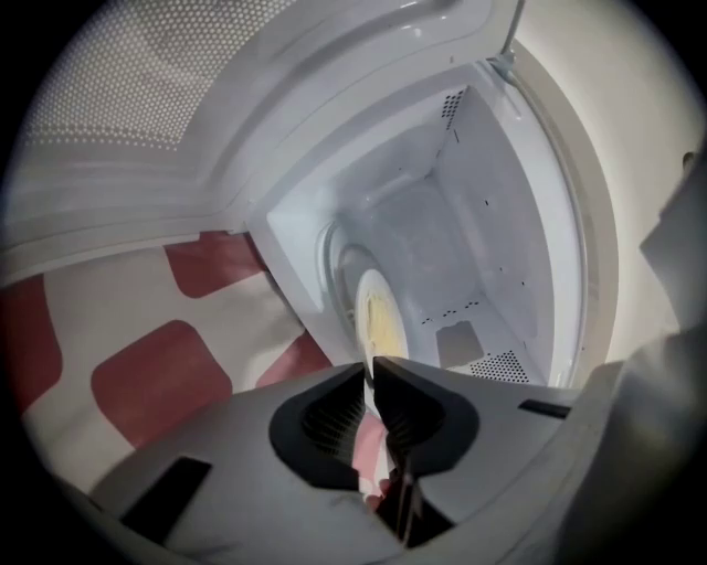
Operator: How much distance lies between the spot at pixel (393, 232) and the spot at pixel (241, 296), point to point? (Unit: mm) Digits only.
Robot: 294
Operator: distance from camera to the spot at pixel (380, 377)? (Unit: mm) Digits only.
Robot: 96
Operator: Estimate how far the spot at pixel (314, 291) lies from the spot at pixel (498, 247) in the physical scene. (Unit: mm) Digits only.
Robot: 252
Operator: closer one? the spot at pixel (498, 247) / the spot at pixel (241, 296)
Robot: spot at pixel (241, 296)
